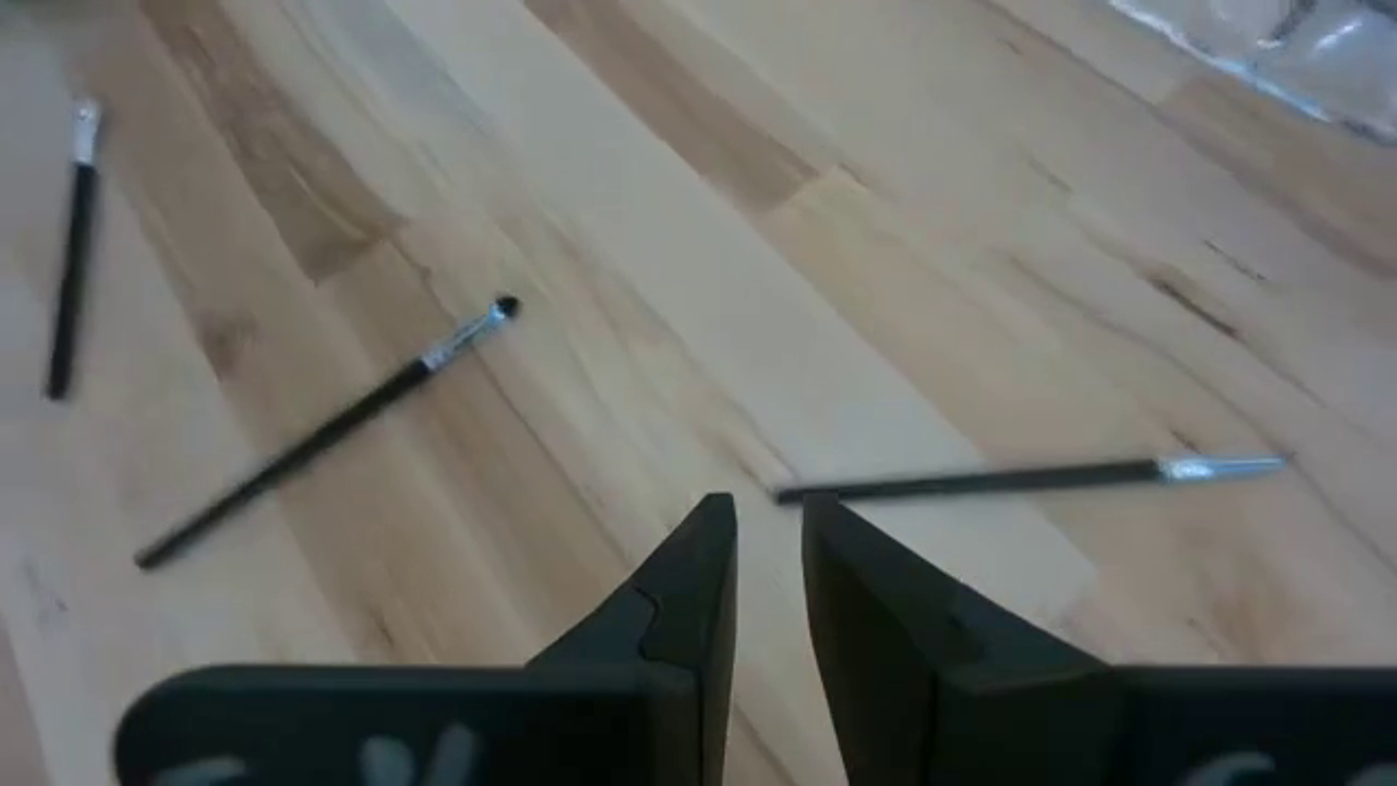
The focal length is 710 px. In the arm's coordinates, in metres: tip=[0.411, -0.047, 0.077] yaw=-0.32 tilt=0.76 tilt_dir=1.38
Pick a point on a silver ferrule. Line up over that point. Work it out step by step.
Silver ferrule: pixel (1195, 468)
Where the gripper would land: (780, 589)
Offset right in the image ≈ 0.114 m
Offset up in the image ≈ 0.029 m
Image right, in the arm's axes = (cos(yaw), sin(yaw)) = (cos(-0.32), sin(-0.32)) = (0.949, -0.315)
Image up, in the arm's axes = (-sin(yaw), cos(yaw)) = (0.315, 0.949)
Move = offset right × image right + offset up × image up = 0.114 × (0.949, -0.315) + 0.029 × (0.315, 0.949) = (0.117, -0.008) m
New position = tip + move = (0.411, -0.047) + (0.117, -0.008) = (0.528, -0.055) m
Length of the move = √(0.117² + (-0.008)²) = 0.117 m
Lined up before the move (within 0.02 m)? 0.117 ≥ 0.02, so no
